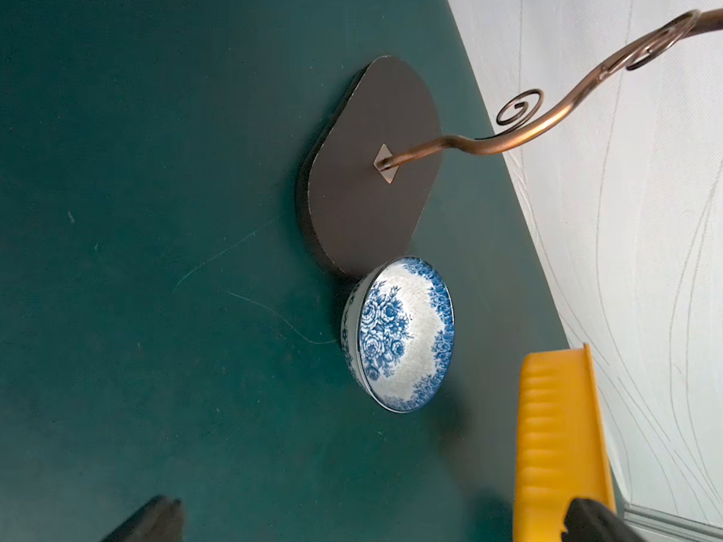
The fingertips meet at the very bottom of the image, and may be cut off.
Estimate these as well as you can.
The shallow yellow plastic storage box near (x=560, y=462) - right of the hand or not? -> Yes.
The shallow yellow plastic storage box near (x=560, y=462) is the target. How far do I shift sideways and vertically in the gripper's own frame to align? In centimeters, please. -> 12.9 centimeters right; 13.4 centimeters down.
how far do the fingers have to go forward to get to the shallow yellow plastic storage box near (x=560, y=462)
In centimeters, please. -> 13.7 centimeters.
